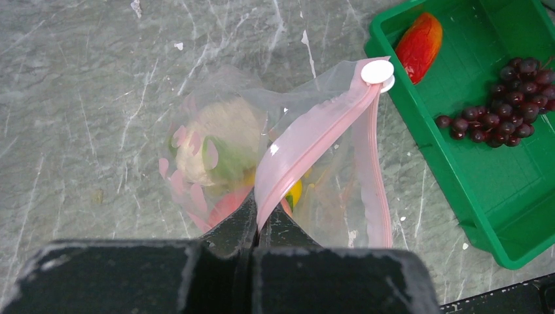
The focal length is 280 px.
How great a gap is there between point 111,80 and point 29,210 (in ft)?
0.631

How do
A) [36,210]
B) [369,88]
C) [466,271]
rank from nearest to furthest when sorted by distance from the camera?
[369,88]
[36,210]
[466,271]

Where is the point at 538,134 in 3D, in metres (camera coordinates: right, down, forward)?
(0.416, -0.039, 0.444)

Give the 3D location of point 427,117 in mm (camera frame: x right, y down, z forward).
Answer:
(191, -52, 356)

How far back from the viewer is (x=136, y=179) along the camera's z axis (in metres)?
0.365

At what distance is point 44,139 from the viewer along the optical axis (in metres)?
0.355

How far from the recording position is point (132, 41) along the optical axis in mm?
379

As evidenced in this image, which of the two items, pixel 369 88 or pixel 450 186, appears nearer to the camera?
pixel 369 88

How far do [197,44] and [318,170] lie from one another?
24.2cm

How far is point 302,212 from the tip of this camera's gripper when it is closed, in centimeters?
24.9

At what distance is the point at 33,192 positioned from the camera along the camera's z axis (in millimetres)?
349

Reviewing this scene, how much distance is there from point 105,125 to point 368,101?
0.359 m

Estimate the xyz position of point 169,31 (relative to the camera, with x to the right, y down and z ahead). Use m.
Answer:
(-0.147, -0.176, 0.386)

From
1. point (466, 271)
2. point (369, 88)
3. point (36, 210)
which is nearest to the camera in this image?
point (369, 88)

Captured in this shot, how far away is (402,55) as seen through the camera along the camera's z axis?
1.258 feet

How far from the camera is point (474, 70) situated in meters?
0.436

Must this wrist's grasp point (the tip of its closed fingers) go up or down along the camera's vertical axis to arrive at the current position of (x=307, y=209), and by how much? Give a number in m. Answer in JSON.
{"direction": "down", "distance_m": 0.052}

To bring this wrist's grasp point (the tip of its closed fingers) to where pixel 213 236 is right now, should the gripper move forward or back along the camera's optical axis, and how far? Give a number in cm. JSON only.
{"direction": "back", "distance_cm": 6.6}

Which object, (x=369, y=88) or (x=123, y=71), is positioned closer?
(x=369, y=88)

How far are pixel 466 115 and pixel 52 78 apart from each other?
1.840ft

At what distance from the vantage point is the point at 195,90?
38.4 centimetres

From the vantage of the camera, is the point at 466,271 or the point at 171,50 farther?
the point at 466,271

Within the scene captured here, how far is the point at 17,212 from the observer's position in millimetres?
345

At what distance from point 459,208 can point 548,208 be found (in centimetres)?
15.1

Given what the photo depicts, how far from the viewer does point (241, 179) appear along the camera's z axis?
0.274 meters

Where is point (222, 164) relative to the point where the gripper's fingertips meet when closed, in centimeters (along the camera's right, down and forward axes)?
(-4.6, -1.2, 12.3)

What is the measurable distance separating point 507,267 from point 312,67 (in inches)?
14.38
